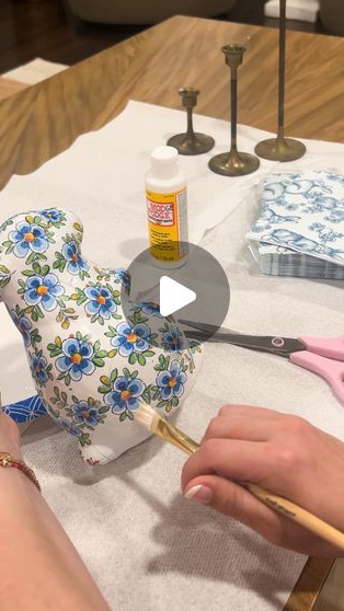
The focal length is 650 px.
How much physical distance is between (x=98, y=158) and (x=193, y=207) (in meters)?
0.21

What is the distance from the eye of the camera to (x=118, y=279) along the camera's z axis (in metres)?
0.58

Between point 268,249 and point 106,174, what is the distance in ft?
1.13

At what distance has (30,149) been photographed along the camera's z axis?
106 centimetres

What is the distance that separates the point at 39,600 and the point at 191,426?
0.78ft

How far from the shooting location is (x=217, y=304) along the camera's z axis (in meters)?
0.72

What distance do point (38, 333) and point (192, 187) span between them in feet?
1.58

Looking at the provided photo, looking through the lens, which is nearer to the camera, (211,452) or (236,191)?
(211,452)

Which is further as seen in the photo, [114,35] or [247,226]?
[114,35]

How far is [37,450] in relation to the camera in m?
0.58

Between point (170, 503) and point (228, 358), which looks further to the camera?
point (228, 358)

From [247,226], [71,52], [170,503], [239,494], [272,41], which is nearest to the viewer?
[239,494]

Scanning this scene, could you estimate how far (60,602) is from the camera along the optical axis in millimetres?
380

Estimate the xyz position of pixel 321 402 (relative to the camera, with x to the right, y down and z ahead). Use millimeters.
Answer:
(137, 89, 595)

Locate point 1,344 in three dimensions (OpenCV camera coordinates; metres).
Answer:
(-0.19, 0.04, 0.71)

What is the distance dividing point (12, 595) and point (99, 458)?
0.18 m

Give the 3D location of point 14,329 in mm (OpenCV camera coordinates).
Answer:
(-176, 26, 727)

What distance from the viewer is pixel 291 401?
600mm

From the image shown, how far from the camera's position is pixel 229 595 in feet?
1.50

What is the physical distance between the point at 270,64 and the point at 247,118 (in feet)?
0.66

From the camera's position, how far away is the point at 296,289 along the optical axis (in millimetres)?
734

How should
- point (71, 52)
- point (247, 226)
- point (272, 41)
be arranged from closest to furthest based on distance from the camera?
point (247, 226)
point (272, 41)
point (71, 52)

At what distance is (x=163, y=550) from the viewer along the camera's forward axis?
1.62 ft
